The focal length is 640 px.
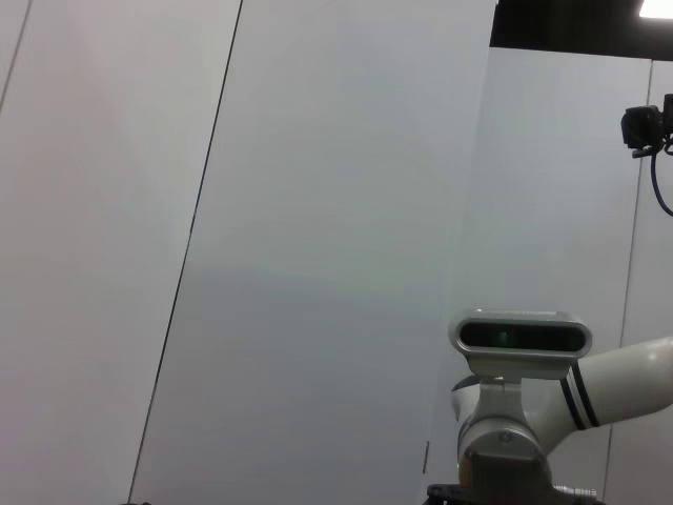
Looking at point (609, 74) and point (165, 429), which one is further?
point (609, 74)

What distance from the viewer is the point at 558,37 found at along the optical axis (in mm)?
3380

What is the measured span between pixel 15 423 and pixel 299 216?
0.44 m

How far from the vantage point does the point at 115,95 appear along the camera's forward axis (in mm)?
719

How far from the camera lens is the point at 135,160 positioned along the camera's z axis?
768 mm

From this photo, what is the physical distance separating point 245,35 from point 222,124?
145 mm

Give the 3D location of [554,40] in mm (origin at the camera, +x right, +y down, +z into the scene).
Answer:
(1176, -1124, 3380)

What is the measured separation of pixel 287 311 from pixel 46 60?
1.411 ft

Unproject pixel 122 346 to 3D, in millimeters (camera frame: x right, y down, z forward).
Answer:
(-254, 112, 791)

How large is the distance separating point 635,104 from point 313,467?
111.7 cm

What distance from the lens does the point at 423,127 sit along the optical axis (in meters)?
0.92

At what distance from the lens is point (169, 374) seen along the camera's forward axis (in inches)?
34.44

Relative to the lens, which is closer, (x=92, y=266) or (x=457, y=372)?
(x=92, y=266)

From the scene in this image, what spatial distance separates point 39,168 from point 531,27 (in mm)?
3248

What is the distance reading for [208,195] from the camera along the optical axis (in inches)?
36.00

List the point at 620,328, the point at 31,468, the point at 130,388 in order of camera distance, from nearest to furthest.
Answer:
the point at 31,468, the point at 130,388, the point at 620,328

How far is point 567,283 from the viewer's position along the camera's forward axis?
1410 millimetres

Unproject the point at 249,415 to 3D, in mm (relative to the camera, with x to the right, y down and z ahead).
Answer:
(-107, 215, 862)

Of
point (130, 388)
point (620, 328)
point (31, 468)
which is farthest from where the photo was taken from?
point (620, 328)

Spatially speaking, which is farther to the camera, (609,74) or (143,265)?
(609,74)

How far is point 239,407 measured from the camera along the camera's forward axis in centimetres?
86.4

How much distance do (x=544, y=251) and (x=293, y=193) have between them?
740 millimetres

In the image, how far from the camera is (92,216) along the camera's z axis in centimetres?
70.4
